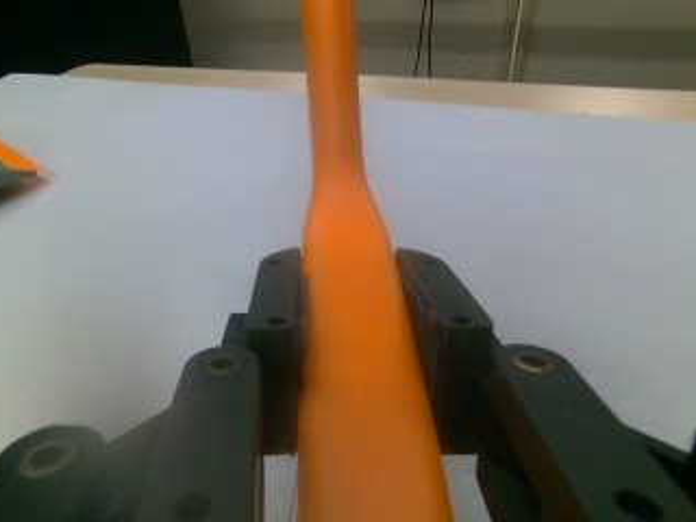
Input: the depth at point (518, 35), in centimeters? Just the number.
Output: 129.2
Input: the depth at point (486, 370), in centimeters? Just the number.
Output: 7.8
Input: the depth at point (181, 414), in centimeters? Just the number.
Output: 5.9
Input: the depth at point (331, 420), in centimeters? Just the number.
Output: 7.5
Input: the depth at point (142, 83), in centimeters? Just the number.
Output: 44.8
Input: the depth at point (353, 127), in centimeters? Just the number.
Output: 16.3
